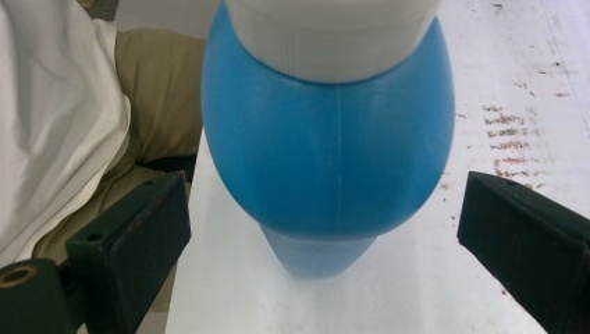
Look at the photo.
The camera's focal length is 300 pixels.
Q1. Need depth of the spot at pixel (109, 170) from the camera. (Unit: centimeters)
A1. 32.7 cm.

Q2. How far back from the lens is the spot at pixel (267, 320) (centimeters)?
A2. 18.7 cm.

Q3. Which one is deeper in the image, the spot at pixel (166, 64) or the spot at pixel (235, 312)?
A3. The spot at pixel (166, 64).

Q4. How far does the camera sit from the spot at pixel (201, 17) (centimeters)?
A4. 115.9 cm.

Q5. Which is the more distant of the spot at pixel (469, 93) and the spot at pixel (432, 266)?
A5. The spot at pixel (469, 93).

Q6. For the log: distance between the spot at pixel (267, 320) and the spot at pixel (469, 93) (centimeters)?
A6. 23.0 cm.

